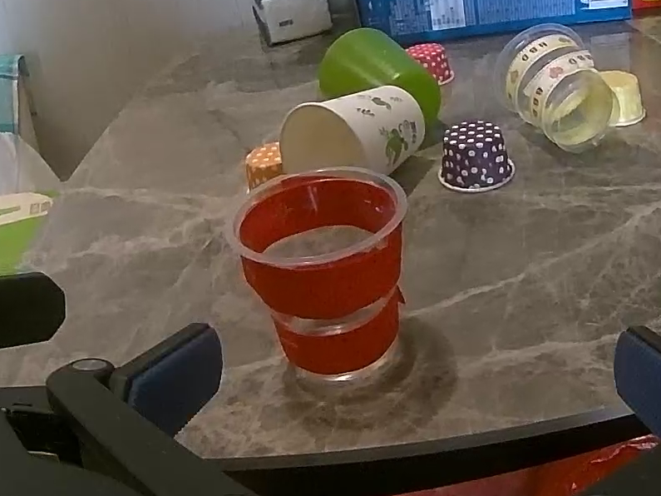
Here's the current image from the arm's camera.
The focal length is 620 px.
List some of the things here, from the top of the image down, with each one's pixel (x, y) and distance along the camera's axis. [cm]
- red polka dot cupcake liner: [433, 57], 55.0 cm
- green cup: [361, 59], 45.3 cm
- clear plastic cup: [546, 74], 40.0 cm
- white paper cup: [377, 129], 37.0 cm
- purple polka dot cupcake liner: [475, 157], 38.0 cm
- clear red plastic cup: [321, 290], 22.9 cm
- clear plastic cup: [357, 345], 25.0 cm

